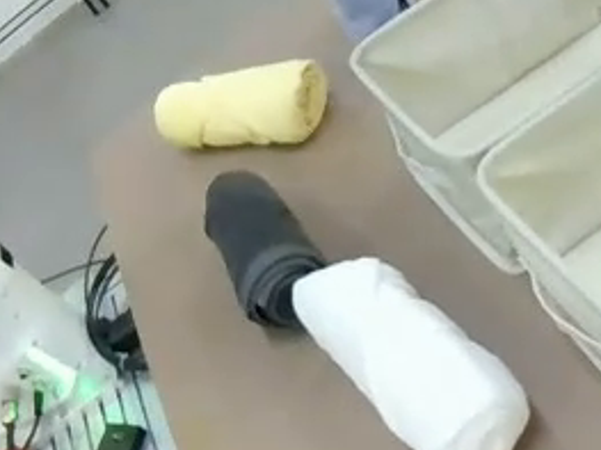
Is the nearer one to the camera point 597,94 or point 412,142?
point 597,94

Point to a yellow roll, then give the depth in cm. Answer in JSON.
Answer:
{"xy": [243, 103], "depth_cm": 93.9}

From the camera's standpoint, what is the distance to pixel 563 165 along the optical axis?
605 mm

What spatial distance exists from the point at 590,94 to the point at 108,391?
2.434 ft

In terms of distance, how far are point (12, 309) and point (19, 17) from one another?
145.21 inches

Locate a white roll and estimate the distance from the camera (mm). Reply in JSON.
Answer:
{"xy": [410, 368], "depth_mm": 569}

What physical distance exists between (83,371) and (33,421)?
98 millimetres

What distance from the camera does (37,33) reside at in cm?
438.5

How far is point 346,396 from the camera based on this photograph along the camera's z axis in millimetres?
682

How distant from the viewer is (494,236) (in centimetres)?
66.8

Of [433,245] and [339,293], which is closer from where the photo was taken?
[339,293]

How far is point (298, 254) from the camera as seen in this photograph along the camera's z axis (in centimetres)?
71.5

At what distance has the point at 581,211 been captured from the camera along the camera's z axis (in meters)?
0.636

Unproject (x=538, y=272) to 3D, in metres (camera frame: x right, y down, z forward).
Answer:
(0.159, 0.032, 0.543)

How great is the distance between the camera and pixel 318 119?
946mm

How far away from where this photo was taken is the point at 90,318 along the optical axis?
1129 mm

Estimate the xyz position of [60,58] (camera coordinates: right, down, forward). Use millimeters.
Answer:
(-1207, -820, 3974)

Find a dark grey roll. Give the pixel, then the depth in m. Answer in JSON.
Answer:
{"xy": [261, 243], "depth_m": 0.739}

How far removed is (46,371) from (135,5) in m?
3.131

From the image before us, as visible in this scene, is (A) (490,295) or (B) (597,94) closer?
(B) (597,94)
